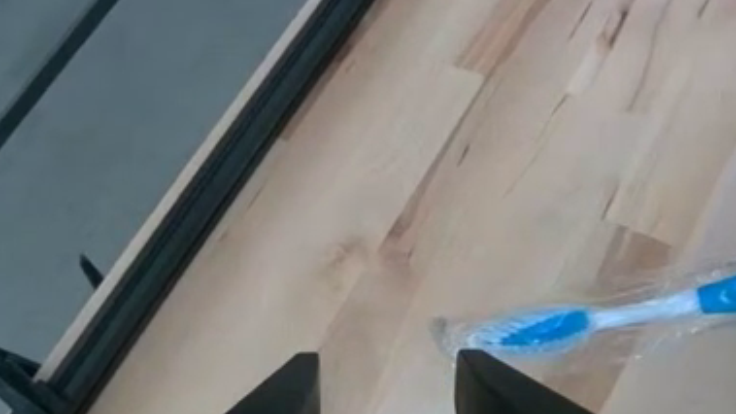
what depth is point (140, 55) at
It's roughly 70.3 inches from the lens.

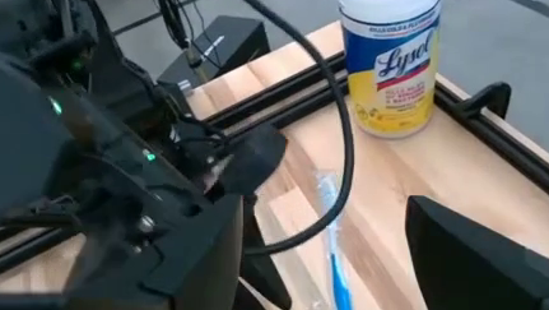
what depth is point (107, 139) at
It's roughly 9.7 inches from the lens.

